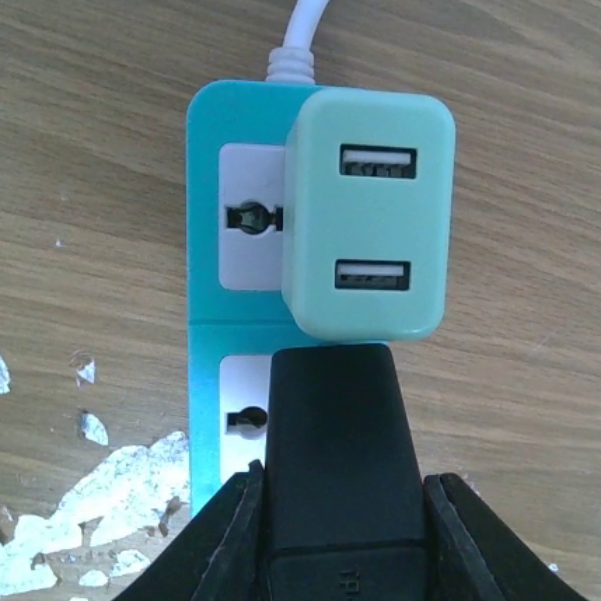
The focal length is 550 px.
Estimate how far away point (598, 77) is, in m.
0.17
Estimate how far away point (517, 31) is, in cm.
16.1
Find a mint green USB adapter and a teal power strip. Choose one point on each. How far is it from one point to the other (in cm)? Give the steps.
Mint green USB adapter: at (367, 152), depth ≈ 8.5 cm
Teal power strip: at (230, 112), depth ≈ 11.3 cm
Offset across the image ≈ 3.1 cm
Depth offset = 11.3 - 8.5 = 2.8 cm
Total distance = sqrt(offset across the image^2 + depth offset^2) = sqrt(3.1^2 + 2.8^2) = 4.2 cm
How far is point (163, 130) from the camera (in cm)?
15.0
